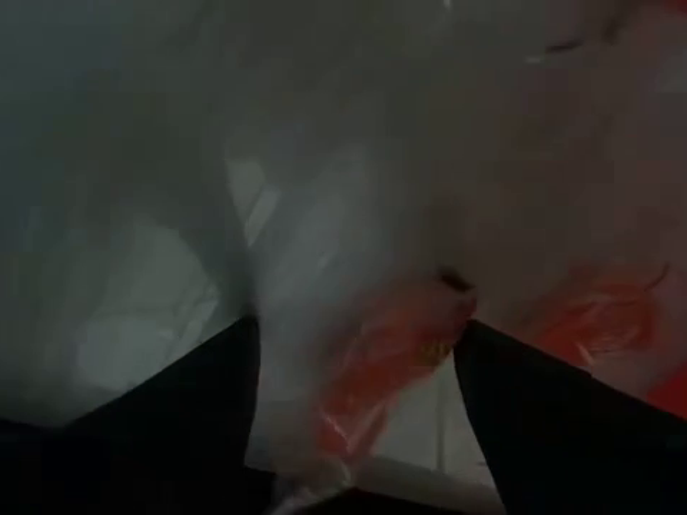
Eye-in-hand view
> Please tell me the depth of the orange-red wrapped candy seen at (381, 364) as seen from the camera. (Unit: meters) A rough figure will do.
0.11
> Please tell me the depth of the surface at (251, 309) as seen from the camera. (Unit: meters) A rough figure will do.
0.10
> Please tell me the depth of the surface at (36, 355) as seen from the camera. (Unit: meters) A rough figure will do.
0.10
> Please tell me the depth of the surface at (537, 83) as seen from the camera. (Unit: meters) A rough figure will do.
0.08
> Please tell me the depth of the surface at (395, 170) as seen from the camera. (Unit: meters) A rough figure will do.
0.09
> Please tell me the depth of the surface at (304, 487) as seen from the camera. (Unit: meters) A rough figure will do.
0.14
